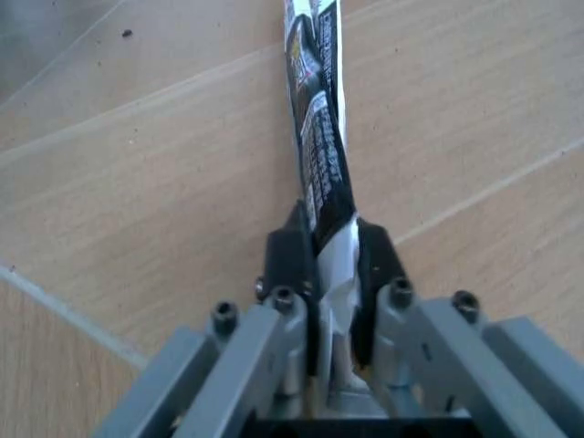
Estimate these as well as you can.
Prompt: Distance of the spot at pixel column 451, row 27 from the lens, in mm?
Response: It's roughly 213 millimetres from the lens.

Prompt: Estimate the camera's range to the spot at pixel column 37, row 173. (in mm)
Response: 187 millimetres from the camera.

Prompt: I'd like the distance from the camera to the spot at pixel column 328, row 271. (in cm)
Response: About 10.8 centimetres.

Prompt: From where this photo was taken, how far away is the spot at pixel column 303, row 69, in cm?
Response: Maybe 15.6 centimetres.

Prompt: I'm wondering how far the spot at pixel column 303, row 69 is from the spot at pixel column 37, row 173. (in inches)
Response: I get 6.9 inches.

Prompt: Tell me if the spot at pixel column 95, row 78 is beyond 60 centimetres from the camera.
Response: No.

